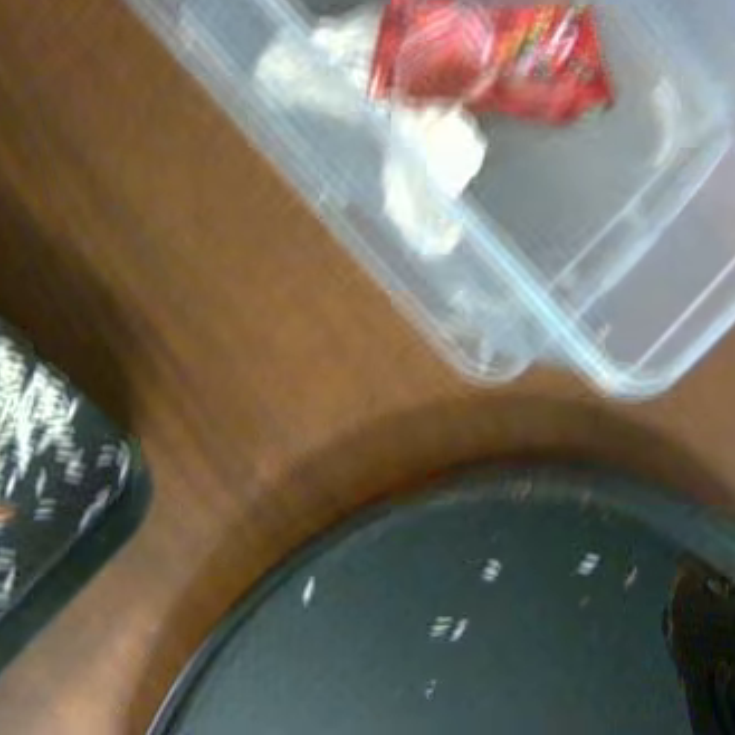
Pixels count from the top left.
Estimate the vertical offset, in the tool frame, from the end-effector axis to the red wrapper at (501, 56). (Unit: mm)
You'd move 43 millimetres up.
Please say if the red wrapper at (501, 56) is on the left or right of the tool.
Right, no doubt.
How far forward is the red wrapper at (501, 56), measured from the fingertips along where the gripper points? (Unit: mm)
I'd say 268 millimetres.
